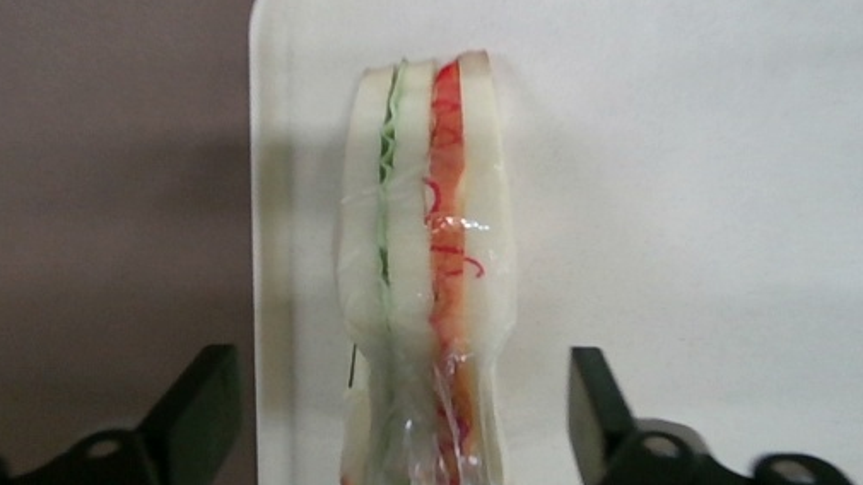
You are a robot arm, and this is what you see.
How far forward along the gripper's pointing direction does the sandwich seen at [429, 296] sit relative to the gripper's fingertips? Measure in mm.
About 19 millimetres.
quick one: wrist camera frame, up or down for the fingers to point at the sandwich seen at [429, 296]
Up.
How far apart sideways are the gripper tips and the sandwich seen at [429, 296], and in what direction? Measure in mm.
Right by 5 millimetres.
